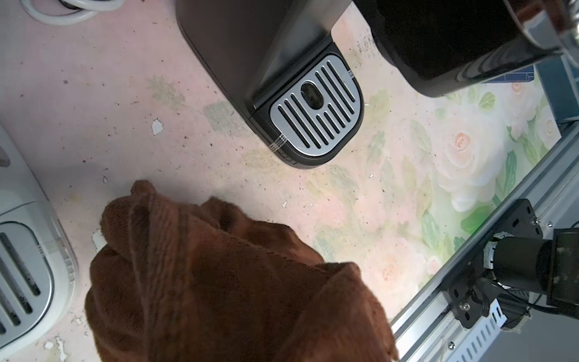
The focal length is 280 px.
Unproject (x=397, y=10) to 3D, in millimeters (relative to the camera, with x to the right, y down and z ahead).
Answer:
(43, -64, 115)

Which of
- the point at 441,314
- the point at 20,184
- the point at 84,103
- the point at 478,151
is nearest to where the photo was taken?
the point at 20,184

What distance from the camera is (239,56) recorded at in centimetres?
20.5

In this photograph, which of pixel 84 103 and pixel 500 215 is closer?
pixel 84 103

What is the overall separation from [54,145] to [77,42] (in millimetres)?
81

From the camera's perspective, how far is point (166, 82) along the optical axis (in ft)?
0.814

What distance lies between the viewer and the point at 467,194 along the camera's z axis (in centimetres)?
38.8

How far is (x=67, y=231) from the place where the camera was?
0.214 m

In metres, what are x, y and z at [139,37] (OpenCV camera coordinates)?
(-0.131, -0.116, 0.242)

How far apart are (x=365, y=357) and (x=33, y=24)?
0.305 m

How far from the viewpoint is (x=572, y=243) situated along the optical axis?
293 mm

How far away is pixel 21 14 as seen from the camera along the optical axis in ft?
0.694

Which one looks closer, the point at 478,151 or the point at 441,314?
the point at 441,314

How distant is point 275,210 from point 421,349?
25.3 centimetres

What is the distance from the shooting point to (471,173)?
0.393 metres

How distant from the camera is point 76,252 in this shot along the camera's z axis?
0.216 meters

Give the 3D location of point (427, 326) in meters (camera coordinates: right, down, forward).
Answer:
(0.174, 0.173, 0.345)

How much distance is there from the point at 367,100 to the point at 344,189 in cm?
10.5

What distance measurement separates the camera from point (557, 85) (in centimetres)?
49.2

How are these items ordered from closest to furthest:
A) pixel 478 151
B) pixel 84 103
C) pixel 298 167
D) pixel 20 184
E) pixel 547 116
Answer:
pixel 20 184 → pixel 84 103 → pixel 298 167 → pixel 478 151 → pixel 547 116

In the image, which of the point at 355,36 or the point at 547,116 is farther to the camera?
the point at 547,116

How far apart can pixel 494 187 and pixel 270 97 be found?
36.2 cm

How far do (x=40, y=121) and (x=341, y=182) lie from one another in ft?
0.900
